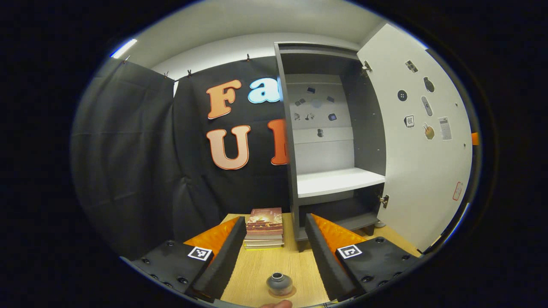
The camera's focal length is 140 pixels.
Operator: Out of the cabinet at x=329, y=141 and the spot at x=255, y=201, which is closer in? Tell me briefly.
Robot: That would be the cabinet at x=329, y=141.
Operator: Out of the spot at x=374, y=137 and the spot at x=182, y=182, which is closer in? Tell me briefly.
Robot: That would be the spot at x=374, y=137.
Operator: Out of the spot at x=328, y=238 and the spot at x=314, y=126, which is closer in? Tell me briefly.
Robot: That would be the spot at x=328, y=238.
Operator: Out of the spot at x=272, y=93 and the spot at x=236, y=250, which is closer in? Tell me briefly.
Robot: That would be the spot at x=236, y=250.
